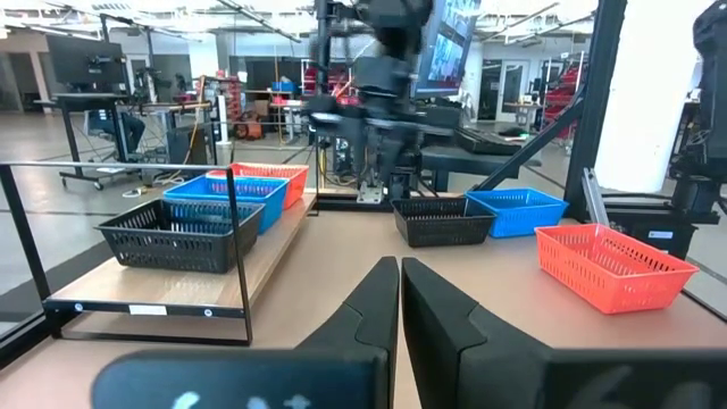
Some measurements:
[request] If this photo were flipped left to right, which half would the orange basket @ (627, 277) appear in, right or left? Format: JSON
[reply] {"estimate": "left"}
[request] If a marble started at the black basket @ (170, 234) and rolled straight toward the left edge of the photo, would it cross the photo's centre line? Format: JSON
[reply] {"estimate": "no"}
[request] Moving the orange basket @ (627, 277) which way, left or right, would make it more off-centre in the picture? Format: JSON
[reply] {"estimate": "right"}
